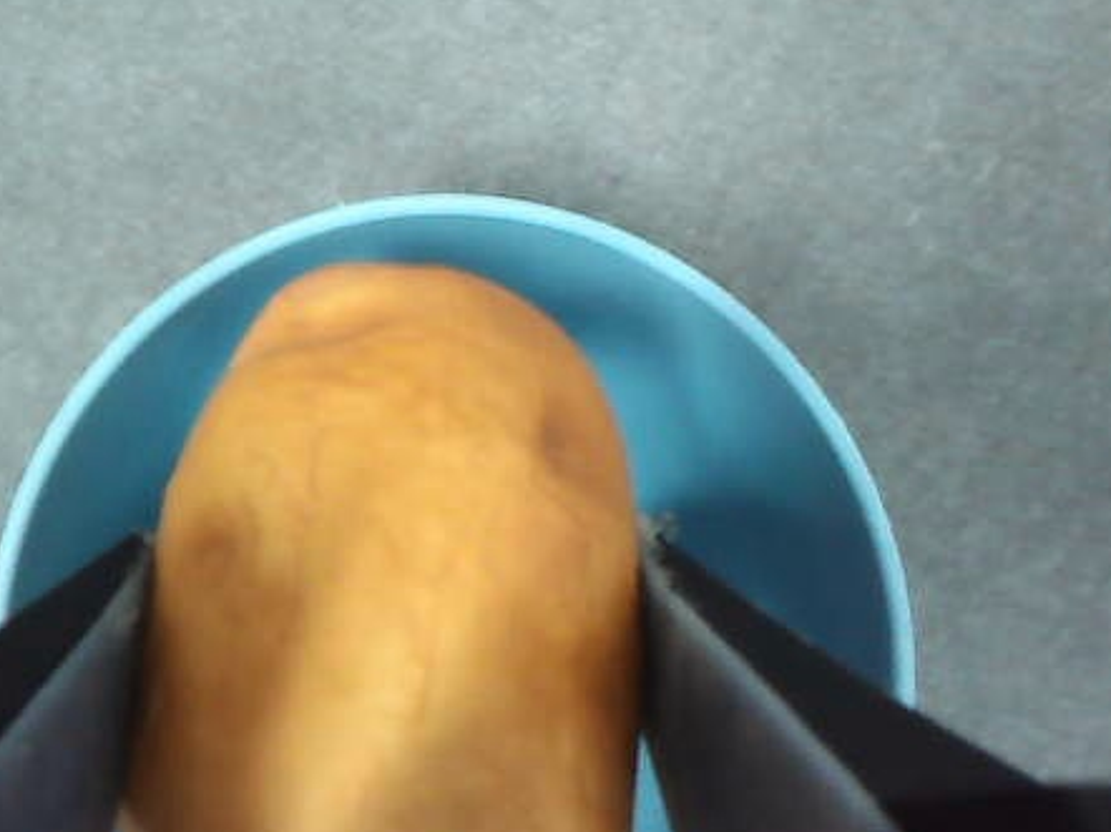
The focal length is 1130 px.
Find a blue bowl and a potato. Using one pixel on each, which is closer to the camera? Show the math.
Blue bowl: at (740, 441), depth ≈ 16.7 cm
Potato: at (393, 637), depth ≈ 9.3 cm
Compare the depths: 9.3 < 16.7
Answer: potato
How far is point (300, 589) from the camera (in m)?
0.097
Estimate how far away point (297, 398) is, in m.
0.110
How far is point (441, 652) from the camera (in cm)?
9.3
